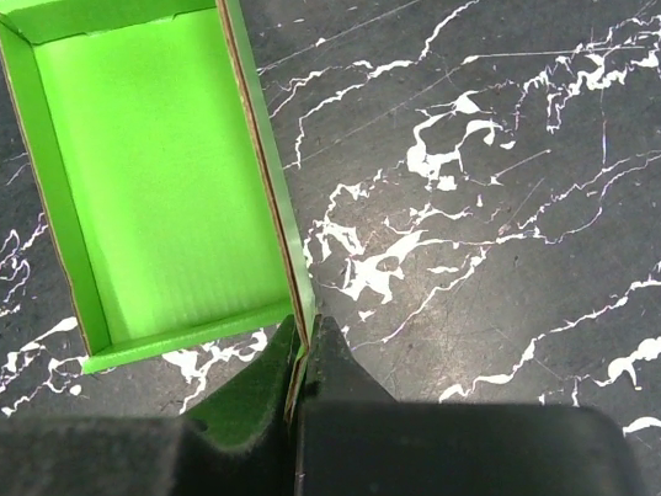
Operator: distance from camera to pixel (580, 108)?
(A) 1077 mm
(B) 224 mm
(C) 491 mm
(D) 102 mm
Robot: B
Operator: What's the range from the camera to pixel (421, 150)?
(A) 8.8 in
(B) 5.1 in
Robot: A
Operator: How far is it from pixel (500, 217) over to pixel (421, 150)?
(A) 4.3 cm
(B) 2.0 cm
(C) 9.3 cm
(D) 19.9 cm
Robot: A
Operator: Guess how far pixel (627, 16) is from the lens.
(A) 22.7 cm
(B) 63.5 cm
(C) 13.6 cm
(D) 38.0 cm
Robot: A
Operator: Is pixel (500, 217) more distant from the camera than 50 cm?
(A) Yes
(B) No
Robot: B
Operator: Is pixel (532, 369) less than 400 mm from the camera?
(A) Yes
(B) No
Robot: A
